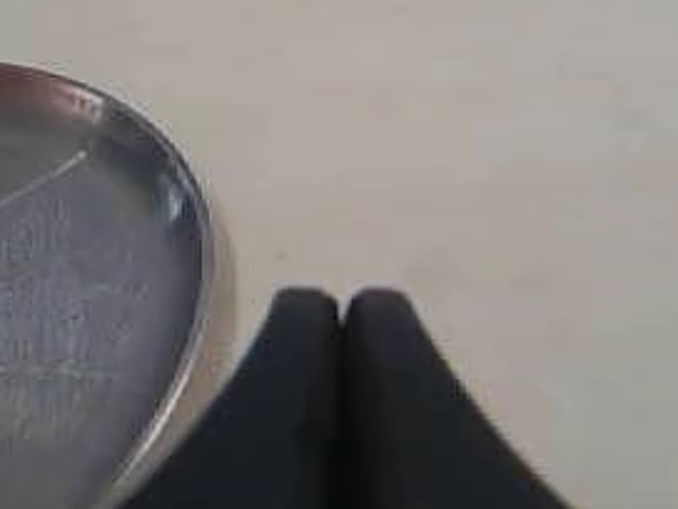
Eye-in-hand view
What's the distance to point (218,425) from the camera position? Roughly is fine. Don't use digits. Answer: ninety millimetres
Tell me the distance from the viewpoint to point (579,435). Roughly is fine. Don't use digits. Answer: three hundred seventeen millimetres
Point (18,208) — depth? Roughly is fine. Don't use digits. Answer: three hundred eighty-three millimetres
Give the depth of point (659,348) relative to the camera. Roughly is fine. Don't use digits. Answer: three hundred thirty-four millimetres
